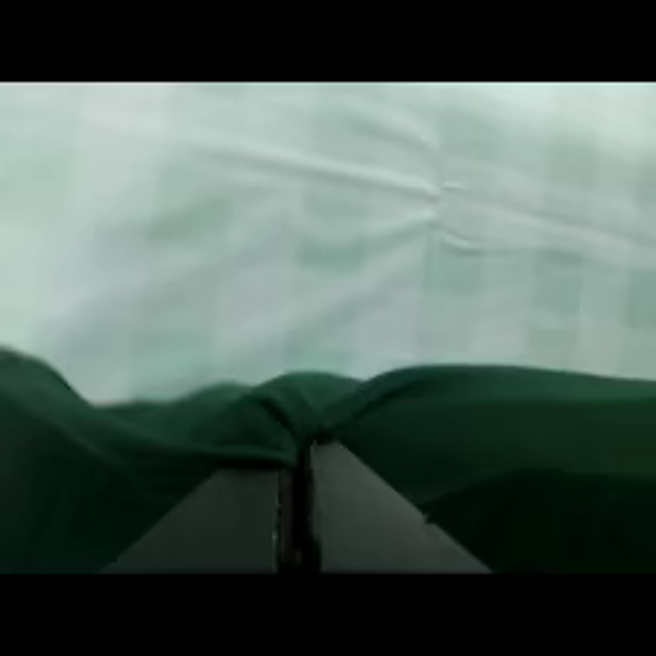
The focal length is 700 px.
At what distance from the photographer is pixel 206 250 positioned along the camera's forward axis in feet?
1.196

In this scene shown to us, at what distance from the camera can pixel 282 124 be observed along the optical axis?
15.04 inches

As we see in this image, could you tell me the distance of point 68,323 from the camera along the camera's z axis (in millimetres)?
338

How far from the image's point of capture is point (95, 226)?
0.344m

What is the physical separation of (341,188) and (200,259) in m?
0.091

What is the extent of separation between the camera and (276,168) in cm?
38.0

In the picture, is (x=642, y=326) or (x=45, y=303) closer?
(x=45, y=303)

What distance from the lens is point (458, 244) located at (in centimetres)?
42.1

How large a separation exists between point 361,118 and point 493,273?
12.3 cm

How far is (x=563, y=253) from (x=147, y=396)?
0.905ft

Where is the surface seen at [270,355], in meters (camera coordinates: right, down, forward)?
(-0.019, 0.009, 0.375)

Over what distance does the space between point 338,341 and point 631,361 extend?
215 mm

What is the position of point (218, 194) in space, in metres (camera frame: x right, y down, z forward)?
(-0.046, -0.076, 0.368)

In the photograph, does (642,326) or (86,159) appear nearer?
(86,159)

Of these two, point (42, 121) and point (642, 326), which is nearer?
point (42, 121)

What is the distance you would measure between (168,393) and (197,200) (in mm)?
101

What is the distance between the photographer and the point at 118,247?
347 millimetres

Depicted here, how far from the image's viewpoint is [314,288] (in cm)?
38.6

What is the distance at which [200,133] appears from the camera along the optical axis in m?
0.365

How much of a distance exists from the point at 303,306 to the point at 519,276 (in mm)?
146

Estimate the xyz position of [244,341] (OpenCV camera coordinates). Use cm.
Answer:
(-3.2, 0.1, 37.0)
